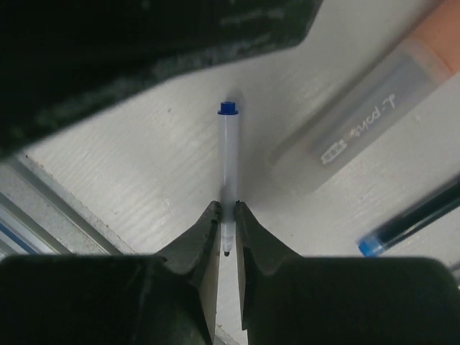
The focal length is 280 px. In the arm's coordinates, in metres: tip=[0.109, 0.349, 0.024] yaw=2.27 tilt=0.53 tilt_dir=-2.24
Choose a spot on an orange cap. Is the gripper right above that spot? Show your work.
Orange cap: at (438, 32)
Spot straight below the gripper: (228, 205)
Error right in the image ≈ 0.079 m
Error up in the image ≈ 0.081 m
Image right, in the arm's axes = (cos(yaw), sin(yaw)) = (cos(2.27), sin(2.27)) = (-0.644, 0.765)
Image up, in the arm's axes = (-sin(yaw), cos(yaw)) = (-0.765, -0.644)
Move = error right × image right + error up × image up = 0.079 × (-0.644, 0.765) + 0.081 × (-0.765, -0.644) = (-0.113, 0.008) m
New position = tip + move = (0.109, 0.349) + (-0.113, 0.008) = (-0.004, 0.357) m
Length of the move = √((-0.113)² + 0.008²) = 0.113 m
Lined up (within 0.02 m)? 0.113 ≥ 0.02, so no
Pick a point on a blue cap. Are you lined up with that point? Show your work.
Blue cap: at (369, 246)
Spot straight below the gripper: (228, 205)
Error right in the image ≈ 0.076 m
Error up in the image ≈ -0.020 m
Image right, in the arm's axes = (cos(yaw), sin(yaw)) = (cos(2.27), sin(2.27)) = (-0.644, 0.765)
Image up, in the arm's axes = (-sin(yaw), cos(yaw)) = (-0.765, -0.644)
Move = error right × image right + error up × image up = 0.076 × (-0.644, 0.765) + (-0.020) × (-0.765, -0.644) = (-0.034, 0.071) m
New position = tip + move = (0.109, 0.349) + (-0.034, 0.071) = (0.075, 0.420) m
Length of the move = √((-0.034)² + 0.071²) = 0.079 m
Lined up (within 0.02 m)? 0.079 ≥ 0.02, so no
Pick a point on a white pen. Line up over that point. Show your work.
White pen: at (228, 129)
Spot straight below the gripper: (228, 205)
Error right in the image ≈ 0.000 m
Error up in the image ≈ 0.042 m
Image right, in the arm's axes = (cos(yaw), sin(yaw)) = (cos(2.27), sin(2.27)) = (-0.644, 0.765)
Image up, in the arm's axes = (-sin(yaw), cos(yaw)) = (-0.765, -0.644)
Move = error right × image right + error up × image up = 0.000 × (-0.644, 0.765) + 0.042 × (-0.765, -0.644) = (-0.032, -0.027) m
New position = tip + move = (0.109, 0.349) + (-0.032, -0.027) = (0.077, 0.322) m
Length of the move = √((-0.032)² + (-0.027)²) = 0.042 m
Lined up before moving (within 0.02 m)? 0.042 ≥ 0.02, so no
